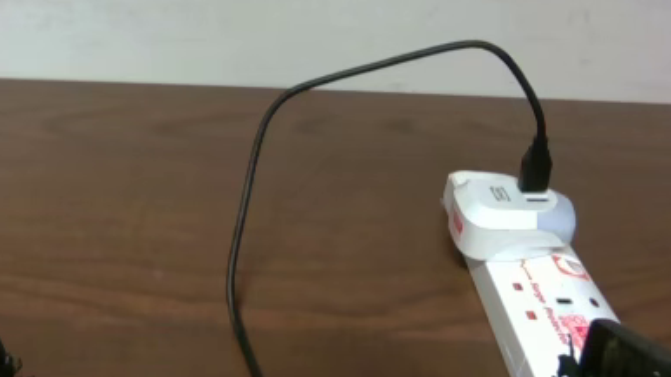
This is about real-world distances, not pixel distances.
<question>distance between pixel [280, 70] and pixel [564, 216]? Reply in plain English.</question>
<answer>About 0.358 m, straight-line.</answer>
<question>Report the depth value at pixel [39, 291]. Reply in plain English.</question>
<answer>Close to 0.329 m.</answer>
<question>How far does the camera sit from pixel [553, 2]? Reply in plain English.</question>
<answer>Around 0.595 m.</answer>
<question>Along the viewing direction, how far away is pixel [280, 70]? Reply in plain English.</question>
<answer>Roughly 0.611 m.</answer>
<question>is pixel [564, 216] more distant from the lens than pixel [310, 84]
Yes or no?</question>
<answer>No.</answer>
<question>Is pixel [402, 160] farther from the camera than pixel [152, 63], or is it the other way around? Reply in plain English.</question>
<answer>Pixel [152, 63] is farther.</answer>
<question>In the actual world, pixel [39, 291] is how far from pixel [310, 84]? Reply in plain English.</question>
<answer>0.356 m or so.</answer>
